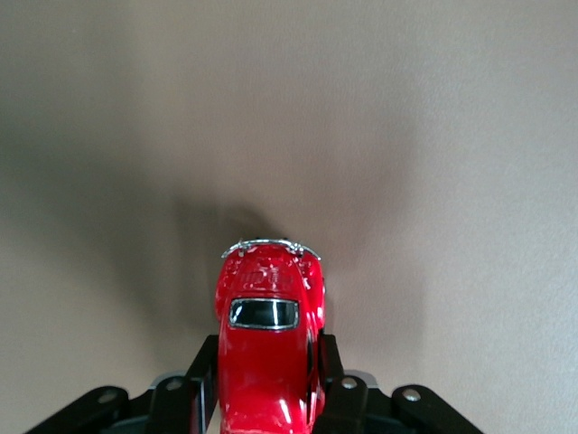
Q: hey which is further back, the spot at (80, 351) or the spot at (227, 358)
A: the spot at (80, 351)
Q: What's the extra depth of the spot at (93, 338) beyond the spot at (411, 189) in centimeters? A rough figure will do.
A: approx. 4 centimeters
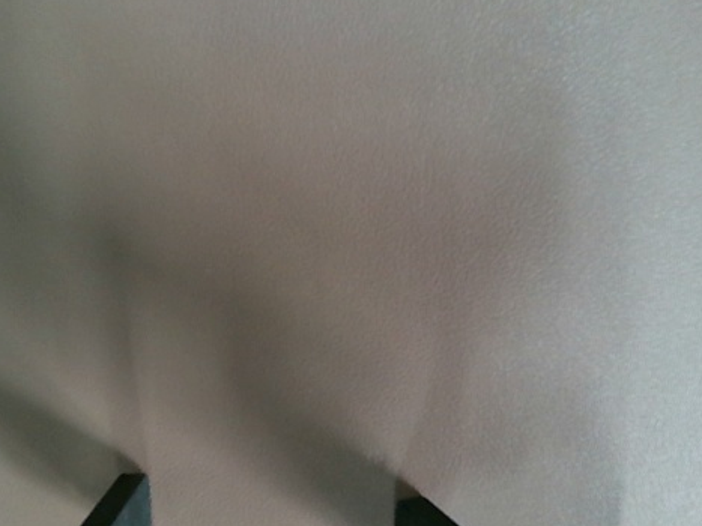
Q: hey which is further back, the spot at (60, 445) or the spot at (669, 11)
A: the spot at (60, 445)
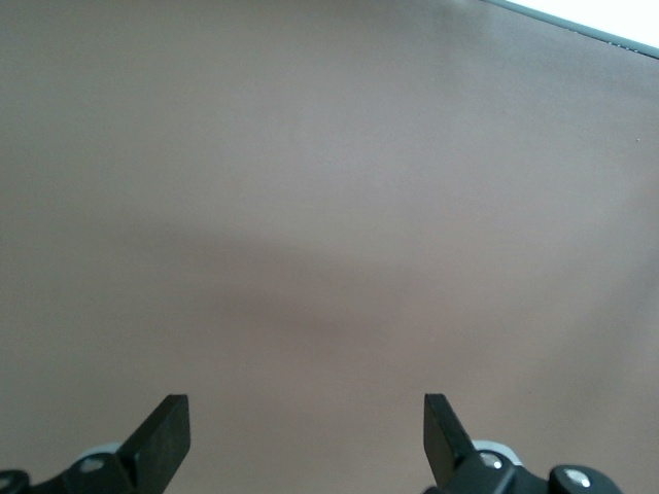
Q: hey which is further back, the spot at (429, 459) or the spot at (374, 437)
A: the spot at (374, 437)
